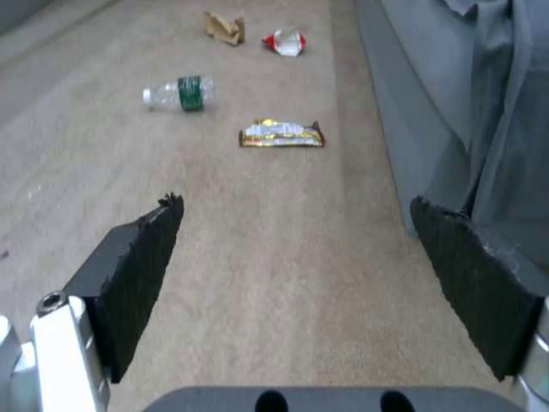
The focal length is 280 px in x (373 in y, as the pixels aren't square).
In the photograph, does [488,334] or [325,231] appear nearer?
[488,334]

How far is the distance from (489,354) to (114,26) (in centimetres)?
131.2

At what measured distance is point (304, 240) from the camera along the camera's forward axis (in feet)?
1.672

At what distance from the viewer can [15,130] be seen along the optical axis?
2.067 ft

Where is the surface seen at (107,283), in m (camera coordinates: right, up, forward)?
(-0.042, -0.014, 0.069)

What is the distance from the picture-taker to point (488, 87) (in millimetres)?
334

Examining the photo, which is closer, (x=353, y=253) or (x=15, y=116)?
(x=353, y=253)

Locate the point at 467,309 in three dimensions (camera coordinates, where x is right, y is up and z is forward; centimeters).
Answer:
(6.5, -2.6, 9.4)

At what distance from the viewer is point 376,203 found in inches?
22.82

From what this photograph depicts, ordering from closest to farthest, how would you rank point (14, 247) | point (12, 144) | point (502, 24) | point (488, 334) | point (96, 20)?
point (488, 334), point (502, 24), point (14, 247), point (12, 144), point (96, 20)

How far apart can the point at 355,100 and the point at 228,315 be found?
0.644 m

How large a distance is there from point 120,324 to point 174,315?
1.187ft

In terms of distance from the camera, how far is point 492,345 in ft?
0.275

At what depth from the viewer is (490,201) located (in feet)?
1.208

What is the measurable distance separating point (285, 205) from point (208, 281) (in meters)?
0.193

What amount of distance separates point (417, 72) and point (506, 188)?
9.25 inches

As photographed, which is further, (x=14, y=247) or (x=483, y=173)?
(x=14, y=247)

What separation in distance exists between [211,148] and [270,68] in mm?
399

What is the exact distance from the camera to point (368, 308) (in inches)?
17.19

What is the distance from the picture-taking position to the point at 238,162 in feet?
2.049

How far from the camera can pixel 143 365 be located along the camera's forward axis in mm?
361

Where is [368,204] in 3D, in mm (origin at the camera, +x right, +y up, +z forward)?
(193, 4, 578)

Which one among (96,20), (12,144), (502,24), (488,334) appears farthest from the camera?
(96,20)
